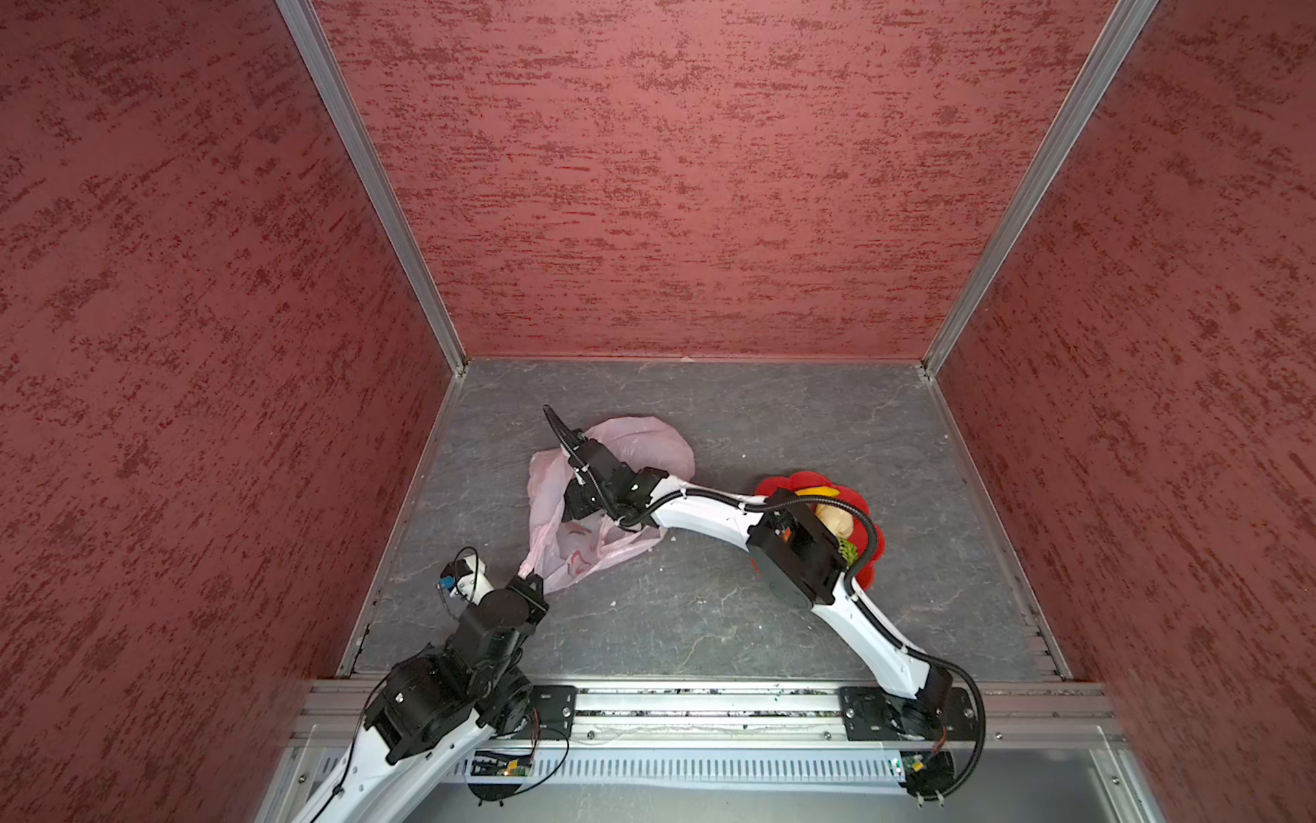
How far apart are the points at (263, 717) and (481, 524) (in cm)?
39.4
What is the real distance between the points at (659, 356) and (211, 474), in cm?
87.4
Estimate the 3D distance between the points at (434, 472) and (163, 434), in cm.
51.1
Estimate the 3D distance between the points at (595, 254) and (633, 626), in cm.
72.3
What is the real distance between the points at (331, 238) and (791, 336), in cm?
93.9
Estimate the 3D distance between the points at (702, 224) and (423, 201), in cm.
54.0
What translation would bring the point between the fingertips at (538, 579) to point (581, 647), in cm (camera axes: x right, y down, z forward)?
5.9, 12.8, 4.3
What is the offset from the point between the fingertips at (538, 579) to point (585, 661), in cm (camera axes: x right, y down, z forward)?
6.8, 14.5, 3.1
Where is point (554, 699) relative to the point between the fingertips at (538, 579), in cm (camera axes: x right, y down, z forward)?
2.9, 18.0, -1.5
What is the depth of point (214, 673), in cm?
61.0
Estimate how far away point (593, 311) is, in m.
1.156
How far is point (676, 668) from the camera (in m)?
0.801
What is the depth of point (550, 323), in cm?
118.3
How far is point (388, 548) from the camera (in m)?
0.980
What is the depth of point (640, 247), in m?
1.017
